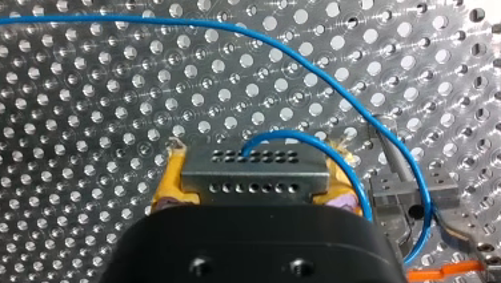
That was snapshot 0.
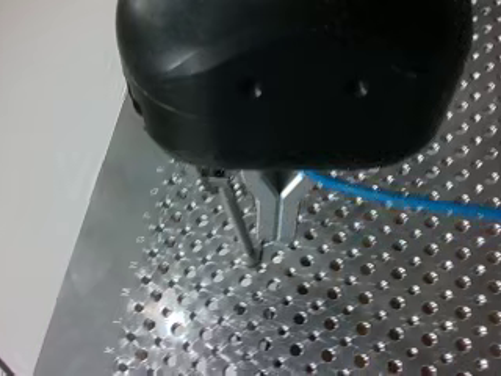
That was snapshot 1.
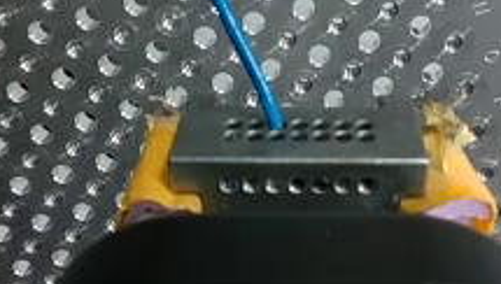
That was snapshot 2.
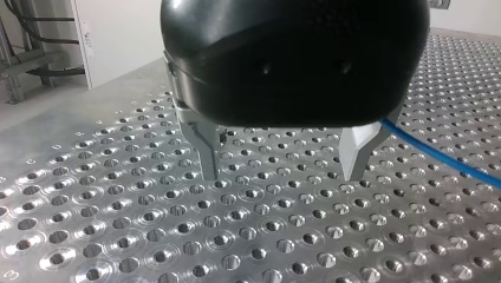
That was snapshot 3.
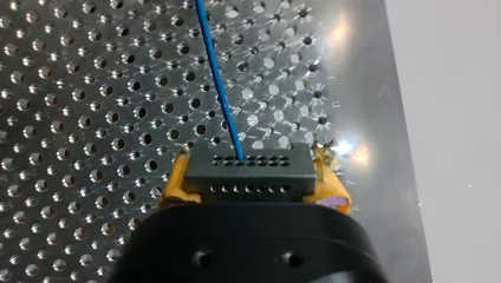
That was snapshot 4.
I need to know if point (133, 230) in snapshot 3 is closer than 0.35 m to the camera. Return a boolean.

True

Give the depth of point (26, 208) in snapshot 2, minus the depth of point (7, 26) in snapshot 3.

-1.432 m

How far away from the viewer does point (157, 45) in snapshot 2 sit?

About 0.273 m

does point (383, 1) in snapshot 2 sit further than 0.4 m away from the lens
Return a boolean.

False

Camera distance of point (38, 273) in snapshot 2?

About 0.334 m

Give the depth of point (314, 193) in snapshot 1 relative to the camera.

About 0.350 m

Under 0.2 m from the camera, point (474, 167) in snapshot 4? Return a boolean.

False

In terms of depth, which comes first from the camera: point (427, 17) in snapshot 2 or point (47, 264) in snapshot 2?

Point (427, 17) in snapshot 2

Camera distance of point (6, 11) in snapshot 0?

About 0.289 m

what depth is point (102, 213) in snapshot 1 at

About 0.362 m

